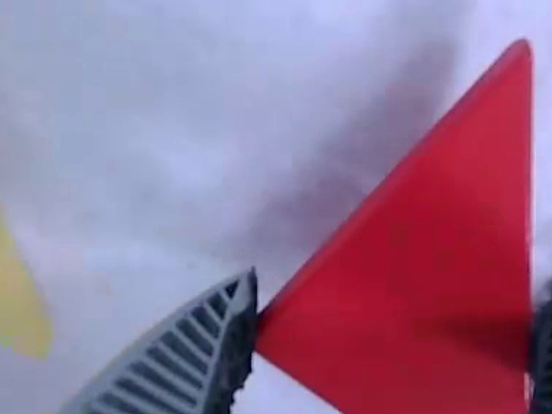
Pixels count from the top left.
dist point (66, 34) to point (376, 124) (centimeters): 5.2
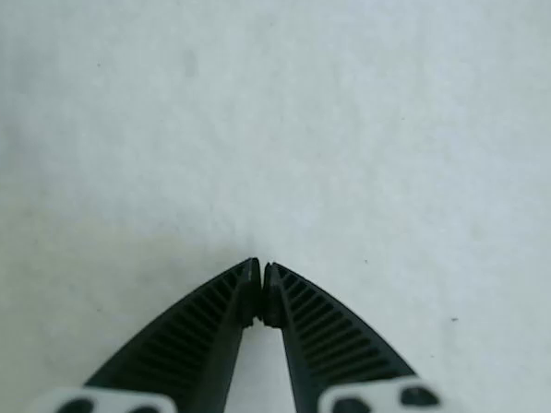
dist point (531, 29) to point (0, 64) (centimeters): 18.2
